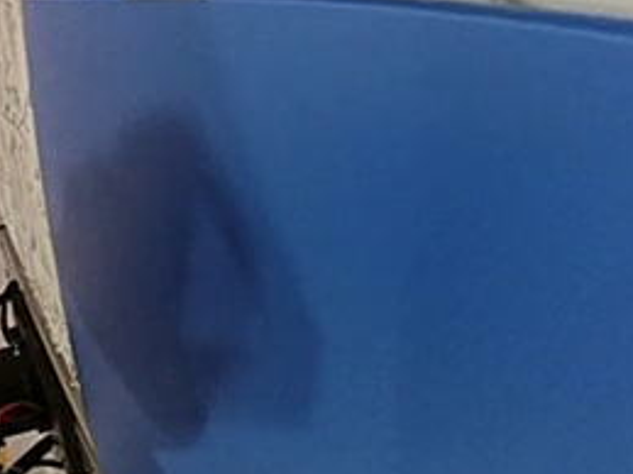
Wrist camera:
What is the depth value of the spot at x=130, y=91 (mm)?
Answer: About 172 millimetres
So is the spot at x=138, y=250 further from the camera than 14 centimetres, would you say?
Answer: Yes
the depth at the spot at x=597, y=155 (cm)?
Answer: About 6.4 centimetres
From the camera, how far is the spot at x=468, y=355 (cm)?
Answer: About 8.6 centimetres
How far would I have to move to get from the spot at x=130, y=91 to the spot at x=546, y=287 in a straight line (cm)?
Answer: About 12.1 centimetres
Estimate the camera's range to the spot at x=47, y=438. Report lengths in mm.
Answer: About 559 millimetres
